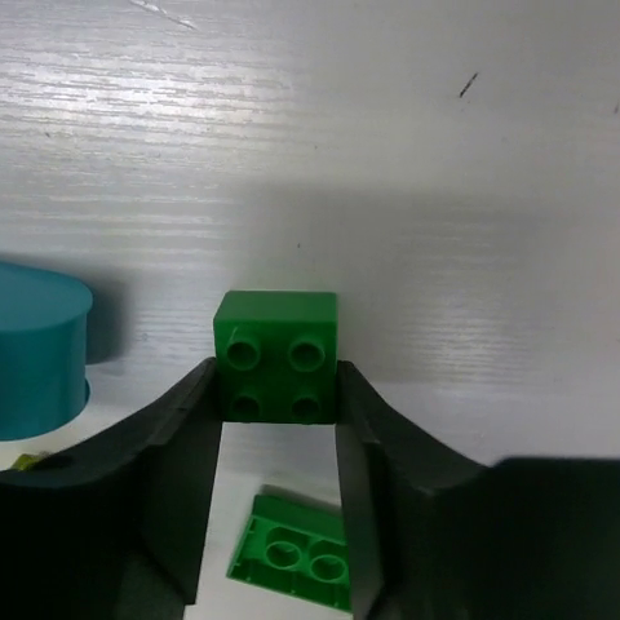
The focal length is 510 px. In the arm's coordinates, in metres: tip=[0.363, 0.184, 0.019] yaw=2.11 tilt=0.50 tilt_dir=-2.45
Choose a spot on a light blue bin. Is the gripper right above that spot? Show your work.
Light blue bin: at (26, 313)
Where the gripper would land: (278, 371)
Offset right in the picture ~ -0.058 m
Offset up in the picture ~ 0.025 m
Picture right, in the arm's axes = (cos(yaw), sin(yaw)) = (cos(2.11), sin(2.11)) = (-0.513, 0.858)
Picture up, in the arm's axes = (-sin(yaw), cos(yaw)) = (-0.858, -0.513)
Move = offset right * picture right + offset up * picture up = -0.058 * (-0.513, 0.858) + 0.025 * (-0.858, -0.513) = (0.008, -0.063) m
New position = tip + move = (0.363, 0.184) + (0.008, -0.063) = (0.371, 0.121) m
Length of the move = sqrt(0.008**2 + (-0.063)**2) = 0.064 m
Lined up (within 0.02 m)? 0.064 >= 0.02, so no
